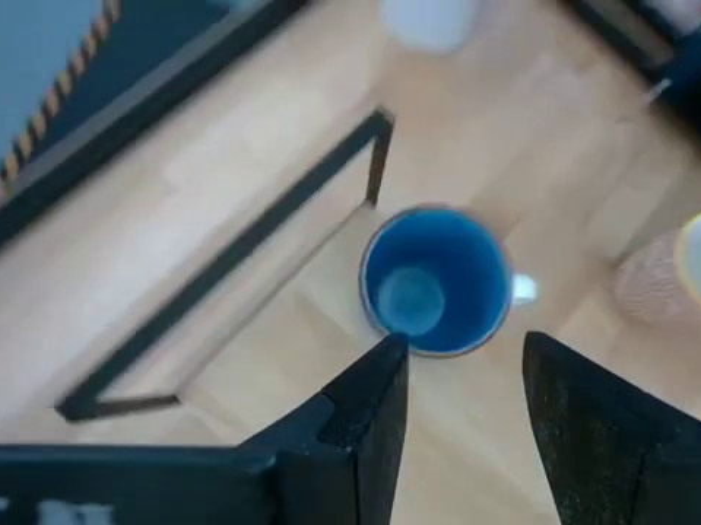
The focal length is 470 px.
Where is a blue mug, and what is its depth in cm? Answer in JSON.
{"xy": [440, 283], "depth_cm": 33.9}
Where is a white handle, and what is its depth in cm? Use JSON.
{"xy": [525, 285], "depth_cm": 43.7}
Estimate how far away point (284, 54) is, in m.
0.446
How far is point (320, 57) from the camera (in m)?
0.453
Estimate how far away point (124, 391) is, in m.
0.361
